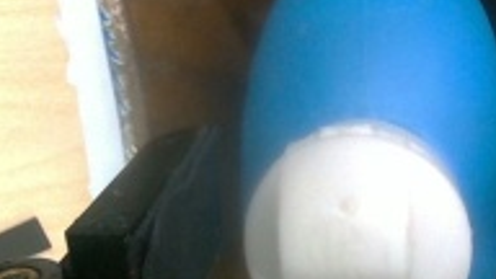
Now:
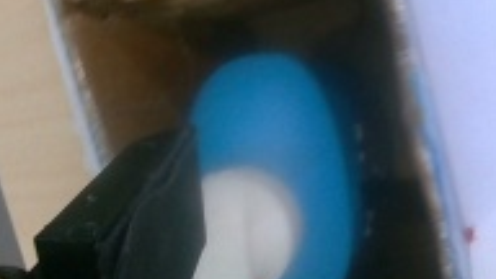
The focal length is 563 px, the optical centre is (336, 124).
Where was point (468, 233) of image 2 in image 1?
out of view
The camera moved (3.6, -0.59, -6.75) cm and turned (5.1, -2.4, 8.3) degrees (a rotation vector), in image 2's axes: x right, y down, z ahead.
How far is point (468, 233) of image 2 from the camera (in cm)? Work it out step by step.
Match in image 1: out of view, so can't triangulate
Estimated depth ≈ 32.6 cm
